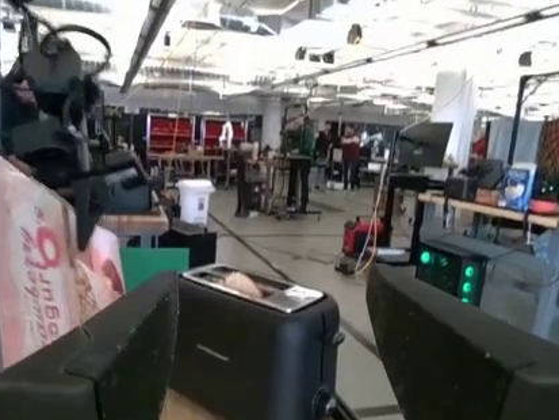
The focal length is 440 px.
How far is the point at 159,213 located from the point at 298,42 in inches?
180.57

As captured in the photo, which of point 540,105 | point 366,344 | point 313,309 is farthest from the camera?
point 540,105

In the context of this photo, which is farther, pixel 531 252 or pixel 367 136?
pixel 367 136

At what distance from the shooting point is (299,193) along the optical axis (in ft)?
21.07

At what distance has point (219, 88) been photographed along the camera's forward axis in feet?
19.83

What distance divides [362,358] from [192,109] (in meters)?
4.37

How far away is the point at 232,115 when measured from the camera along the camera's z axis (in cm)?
614.7

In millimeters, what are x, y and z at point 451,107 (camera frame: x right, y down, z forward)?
(1907, -1149, 5241)

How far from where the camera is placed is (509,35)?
555.4cm

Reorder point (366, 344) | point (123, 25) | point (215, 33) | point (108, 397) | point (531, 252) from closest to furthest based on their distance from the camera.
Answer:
point (108, 397) < point (366, 344) < point (531, 252) < point (123, 25) < point (215, 33)

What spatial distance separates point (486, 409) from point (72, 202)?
480mm

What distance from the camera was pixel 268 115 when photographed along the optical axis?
621.7cm

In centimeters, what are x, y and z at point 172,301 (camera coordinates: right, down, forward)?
(-2.3, 2.0, 9.2)

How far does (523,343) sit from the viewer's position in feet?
0.23

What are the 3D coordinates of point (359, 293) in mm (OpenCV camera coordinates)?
(678, 726, 3927)

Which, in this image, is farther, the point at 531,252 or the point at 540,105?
the point at 540,105

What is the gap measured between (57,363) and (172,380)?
629mm

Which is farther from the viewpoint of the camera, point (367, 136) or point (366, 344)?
point (367, 136)

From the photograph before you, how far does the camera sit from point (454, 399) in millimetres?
74

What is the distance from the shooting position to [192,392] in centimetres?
60.6

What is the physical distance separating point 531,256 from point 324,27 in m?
3.98

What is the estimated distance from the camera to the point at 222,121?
6.13 metres

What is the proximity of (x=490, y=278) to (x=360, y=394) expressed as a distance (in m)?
2.43
